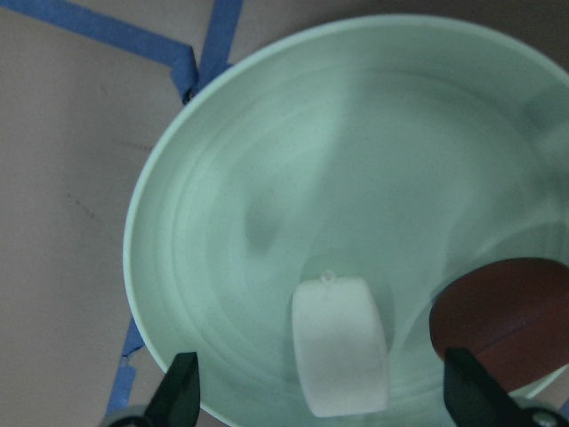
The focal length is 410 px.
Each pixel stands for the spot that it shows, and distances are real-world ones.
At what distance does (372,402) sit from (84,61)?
176 millimetres

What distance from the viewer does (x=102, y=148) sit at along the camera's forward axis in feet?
0.554

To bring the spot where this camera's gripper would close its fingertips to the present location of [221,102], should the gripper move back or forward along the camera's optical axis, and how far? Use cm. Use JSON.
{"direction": "back", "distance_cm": 2.0}

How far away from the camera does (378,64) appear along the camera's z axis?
144 mm

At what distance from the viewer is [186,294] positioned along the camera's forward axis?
0.184 m

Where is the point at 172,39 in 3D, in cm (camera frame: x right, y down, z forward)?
(-4.2, -6.5, 15.2)

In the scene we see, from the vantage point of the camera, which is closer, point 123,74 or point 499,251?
point 123,74

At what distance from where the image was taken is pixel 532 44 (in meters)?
0.155

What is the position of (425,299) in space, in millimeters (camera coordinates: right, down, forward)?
(65, 40, 195)

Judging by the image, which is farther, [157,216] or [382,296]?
[382,296]

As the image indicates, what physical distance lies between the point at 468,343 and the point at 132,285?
0.133m

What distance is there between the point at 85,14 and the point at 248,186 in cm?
8.6

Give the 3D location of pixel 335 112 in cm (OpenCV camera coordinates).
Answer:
(1.9, -3.9, 15.8)

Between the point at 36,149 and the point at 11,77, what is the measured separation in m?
0.028

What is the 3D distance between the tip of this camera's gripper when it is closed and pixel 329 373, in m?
0.009

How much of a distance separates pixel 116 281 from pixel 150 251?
0.140ft

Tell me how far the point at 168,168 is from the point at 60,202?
63 millimetres

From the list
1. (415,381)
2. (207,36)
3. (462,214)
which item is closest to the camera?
(207,36)

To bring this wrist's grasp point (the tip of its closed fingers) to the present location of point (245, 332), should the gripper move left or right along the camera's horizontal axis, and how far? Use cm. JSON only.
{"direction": "left", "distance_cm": 3.2}

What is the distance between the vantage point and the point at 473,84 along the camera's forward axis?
14.8 centimetres

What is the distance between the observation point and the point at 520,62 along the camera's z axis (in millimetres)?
135

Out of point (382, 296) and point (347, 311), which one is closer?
point (347, 311)

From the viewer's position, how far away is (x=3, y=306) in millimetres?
201

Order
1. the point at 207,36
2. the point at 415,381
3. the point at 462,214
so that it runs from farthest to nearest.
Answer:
the point at 415,381 > the point at 462,214 > the point at 207,36

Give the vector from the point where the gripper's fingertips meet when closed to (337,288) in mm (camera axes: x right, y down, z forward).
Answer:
(9, -27, 12)

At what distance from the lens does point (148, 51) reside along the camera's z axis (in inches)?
6.06

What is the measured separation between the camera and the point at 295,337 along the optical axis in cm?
16.9
